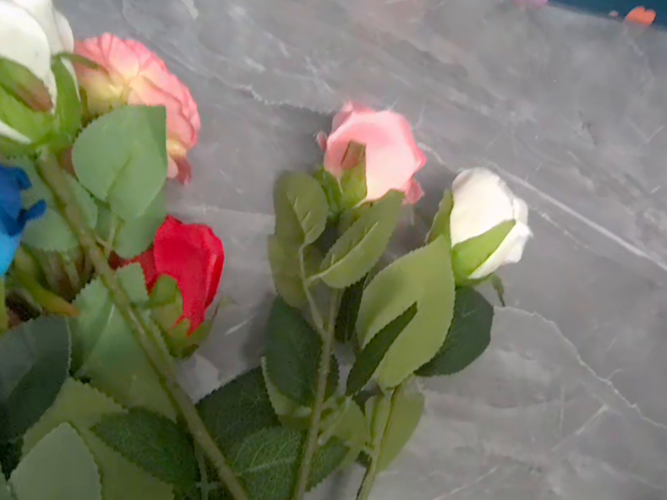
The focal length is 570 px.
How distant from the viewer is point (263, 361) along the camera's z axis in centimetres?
25.0

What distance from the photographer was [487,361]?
0.977ft

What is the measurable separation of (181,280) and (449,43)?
0.975 ft

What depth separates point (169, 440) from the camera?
193mm

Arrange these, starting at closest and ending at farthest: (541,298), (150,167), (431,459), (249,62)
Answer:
(150,167), (431,459), (541,298), (249,62)

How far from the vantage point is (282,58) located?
374mm

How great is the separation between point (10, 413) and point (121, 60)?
140 millimetres

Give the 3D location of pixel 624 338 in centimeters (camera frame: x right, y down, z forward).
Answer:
(17.6, 5.1, 33.2)

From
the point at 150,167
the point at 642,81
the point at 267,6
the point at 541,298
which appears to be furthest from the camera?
the point at 642,81

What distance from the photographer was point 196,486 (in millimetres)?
198

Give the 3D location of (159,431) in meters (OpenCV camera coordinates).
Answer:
(-0.059, 0.058, 0.191)

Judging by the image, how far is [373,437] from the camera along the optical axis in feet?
0.771

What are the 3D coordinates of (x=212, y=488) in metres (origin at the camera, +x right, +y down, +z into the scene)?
(-0.044, 0.081, 0.201)

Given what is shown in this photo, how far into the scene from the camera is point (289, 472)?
0.209 metres

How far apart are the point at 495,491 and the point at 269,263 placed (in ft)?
0.499

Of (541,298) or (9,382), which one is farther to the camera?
(541,298)

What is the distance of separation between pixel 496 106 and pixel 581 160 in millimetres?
71

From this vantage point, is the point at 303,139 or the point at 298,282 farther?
the point at 303,139

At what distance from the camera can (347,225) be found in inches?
11.16

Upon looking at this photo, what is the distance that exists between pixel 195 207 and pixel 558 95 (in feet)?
0.974

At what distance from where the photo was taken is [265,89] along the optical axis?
356 mm

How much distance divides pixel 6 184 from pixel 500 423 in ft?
0.769

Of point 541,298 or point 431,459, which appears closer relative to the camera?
point 431,459
